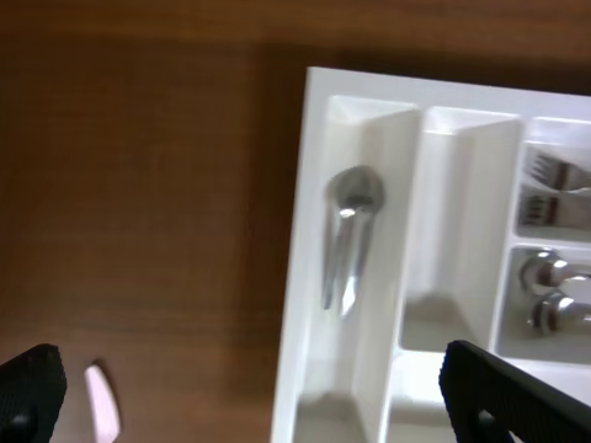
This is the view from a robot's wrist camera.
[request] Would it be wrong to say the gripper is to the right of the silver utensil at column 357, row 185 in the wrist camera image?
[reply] yes
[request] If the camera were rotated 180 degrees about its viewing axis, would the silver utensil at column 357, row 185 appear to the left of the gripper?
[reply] yes
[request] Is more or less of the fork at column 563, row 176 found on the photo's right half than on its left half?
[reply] more
